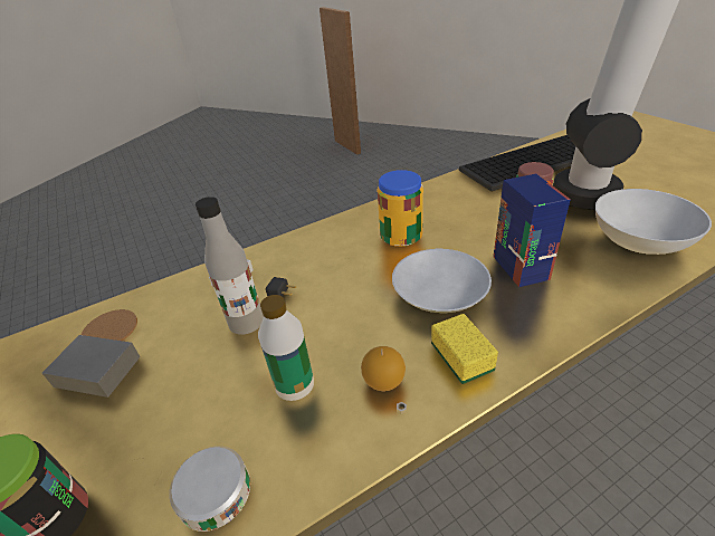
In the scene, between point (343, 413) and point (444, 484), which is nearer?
point (343, 413)

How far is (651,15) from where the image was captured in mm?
725

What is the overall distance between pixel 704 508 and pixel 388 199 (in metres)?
1.157

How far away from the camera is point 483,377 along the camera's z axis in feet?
2.021

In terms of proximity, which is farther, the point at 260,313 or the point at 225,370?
the point at 260,313

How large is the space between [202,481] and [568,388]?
128.5 cm

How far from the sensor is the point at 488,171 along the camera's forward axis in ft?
3.491

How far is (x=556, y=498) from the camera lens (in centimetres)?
117.2

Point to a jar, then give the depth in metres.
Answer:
(400, 208), 0.818 metres

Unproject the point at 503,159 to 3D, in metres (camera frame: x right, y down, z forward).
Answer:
(0.368, -0.275, 1.109)

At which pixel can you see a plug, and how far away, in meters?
(278, 287), 0.771 meters

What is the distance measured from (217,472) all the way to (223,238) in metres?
0.305

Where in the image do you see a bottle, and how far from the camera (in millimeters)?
(285, 350), 550 millimeters

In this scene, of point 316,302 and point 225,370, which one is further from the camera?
point 316,302

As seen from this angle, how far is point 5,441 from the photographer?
45.6cm

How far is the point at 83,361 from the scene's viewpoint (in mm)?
656

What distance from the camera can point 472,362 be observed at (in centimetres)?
59.0

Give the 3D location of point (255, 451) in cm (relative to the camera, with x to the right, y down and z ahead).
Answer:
(-13.0, 23.3, 55.7)

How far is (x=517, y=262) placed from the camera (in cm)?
74.2

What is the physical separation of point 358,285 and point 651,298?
483mm
